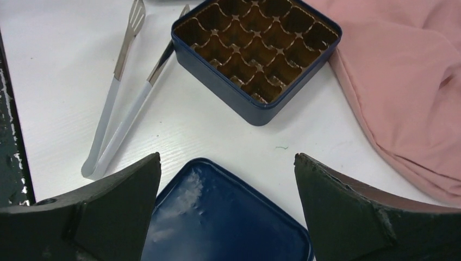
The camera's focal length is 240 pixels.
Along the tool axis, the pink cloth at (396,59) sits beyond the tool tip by 0.225 m.
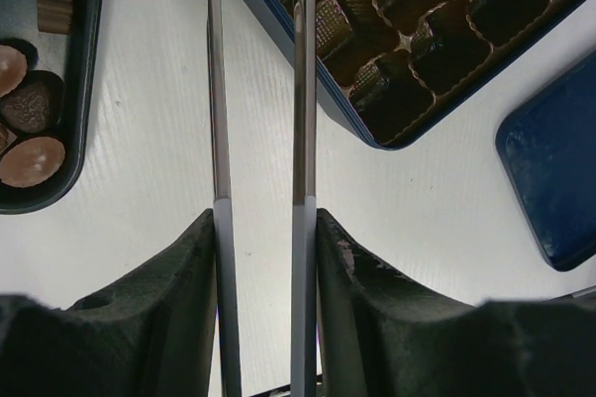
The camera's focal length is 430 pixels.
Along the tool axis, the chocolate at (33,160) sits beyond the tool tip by 0.068 m.
